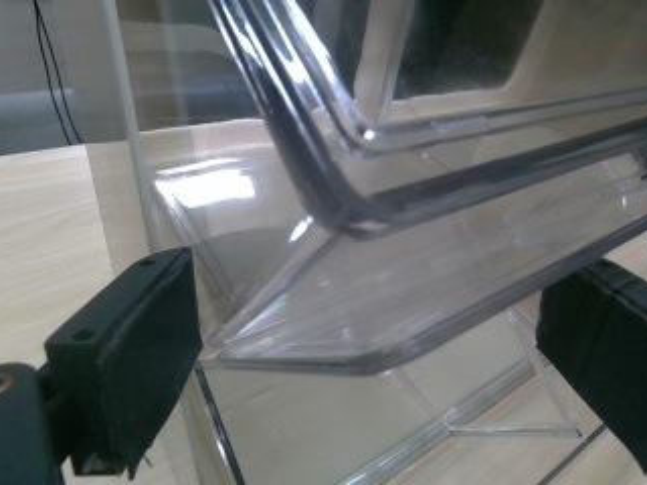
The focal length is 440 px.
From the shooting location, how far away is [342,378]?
0.260m

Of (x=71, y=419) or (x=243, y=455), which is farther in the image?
(x=243, y=455)

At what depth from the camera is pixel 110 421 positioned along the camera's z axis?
63 mm

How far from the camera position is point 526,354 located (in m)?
0.296

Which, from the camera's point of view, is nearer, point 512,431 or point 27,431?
point 27,431

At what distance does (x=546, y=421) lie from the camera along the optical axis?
26.2 cm

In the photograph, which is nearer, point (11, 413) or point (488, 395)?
point (11, 413)

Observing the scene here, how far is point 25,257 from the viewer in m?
0.296

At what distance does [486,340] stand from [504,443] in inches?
2.82

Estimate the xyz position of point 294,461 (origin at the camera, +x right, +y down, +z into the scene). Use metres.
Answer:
(-0.015, 0.111, 0.222)

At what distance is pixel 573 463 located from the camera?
24.4 cm

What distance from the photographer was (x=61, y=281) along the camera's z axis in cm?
28.5

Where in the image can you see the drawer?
(342,334)

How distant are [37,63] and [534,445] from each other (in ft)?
5.111

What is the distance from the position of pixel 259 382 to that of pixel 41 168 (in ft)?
0.901

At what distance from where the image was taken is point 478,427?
25.2 centimetres

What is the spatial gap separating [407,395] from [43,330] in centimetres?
21.7

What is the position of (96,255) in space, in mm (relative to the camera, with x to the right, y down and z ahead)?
(-159, 9, 306)
